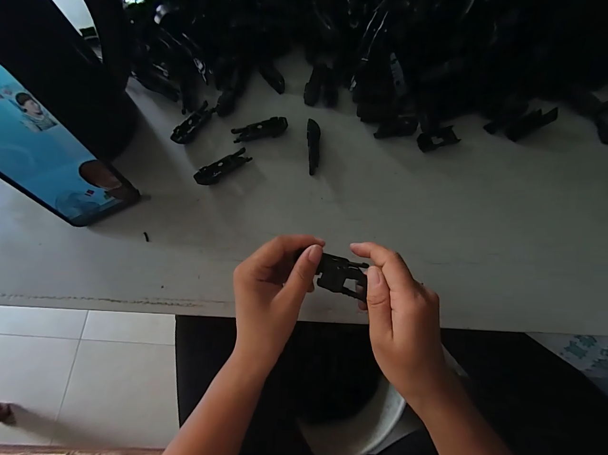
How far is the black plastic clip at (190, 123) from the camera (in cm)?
35.4
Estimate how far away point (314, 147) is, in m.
0.34
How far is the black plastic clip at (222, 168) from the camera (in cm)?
34.1
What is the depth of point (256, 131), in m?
0.35
